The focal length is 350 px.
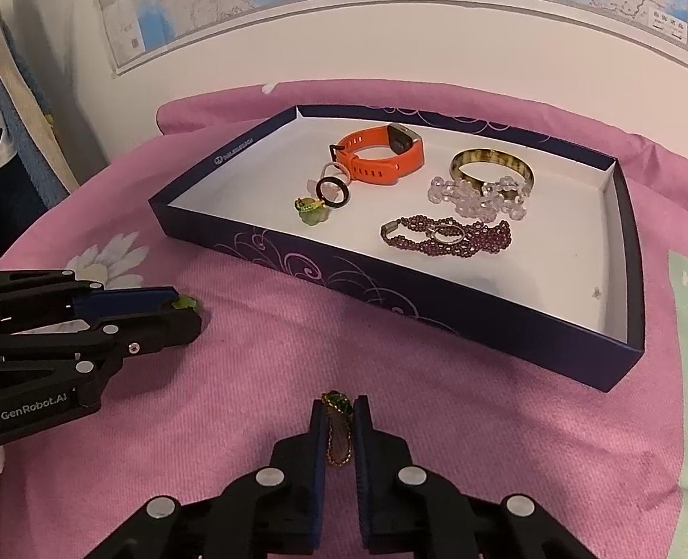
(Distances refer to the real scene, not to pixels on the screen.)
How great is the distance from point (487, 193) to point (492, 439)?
0.478ft

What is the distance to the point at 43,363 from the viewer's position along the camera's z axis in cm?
8.5

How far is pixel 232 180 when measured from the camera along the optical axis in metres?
0.272

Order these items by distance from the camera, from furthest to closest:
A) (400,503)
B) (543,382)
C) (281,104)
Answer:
1. (281,104)
2. (543,382)
3. (400,503)

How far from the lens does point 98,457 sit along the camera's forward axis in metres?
0.117

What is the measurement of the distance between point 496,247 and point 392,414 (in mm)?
106

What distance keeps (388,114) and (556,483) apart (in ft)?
0.952

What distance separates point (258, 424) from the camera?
127 millimetres

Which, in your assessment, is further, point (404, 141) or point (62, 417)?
point (404, 141)

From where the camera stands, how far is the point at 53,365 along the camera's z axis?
8.6 cm

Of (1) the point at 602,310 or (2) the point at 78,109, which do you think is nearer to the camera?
(1) the point at 602,310

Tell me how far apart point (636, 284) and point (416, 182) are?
0.157m

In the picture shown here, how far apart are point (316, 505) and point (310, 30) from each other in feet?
1.444

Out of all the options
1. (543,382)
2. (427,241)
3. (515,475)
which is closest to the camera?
(515,475)

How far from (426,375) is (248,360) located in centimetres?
7.8

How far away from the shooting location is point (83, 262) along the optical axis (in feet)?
0.783

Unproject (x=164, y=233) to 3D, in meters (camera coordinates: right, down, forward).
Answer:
(-0.137, -0.039, 0.243)

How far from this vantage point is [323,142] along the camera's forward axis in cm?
30.2

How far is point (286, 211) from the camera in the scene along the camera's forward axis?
230mm

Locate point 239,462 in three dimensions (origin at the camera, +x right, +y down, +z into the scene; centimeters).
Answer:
(-4.0, 6.8, 11.5)

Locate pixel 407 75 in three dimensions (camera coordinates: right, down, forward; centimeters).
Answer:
(6.7, -21.9, 32.4)

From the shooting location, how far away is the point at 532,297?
0.504ft

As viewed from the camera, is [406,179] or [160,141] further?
[160,141]
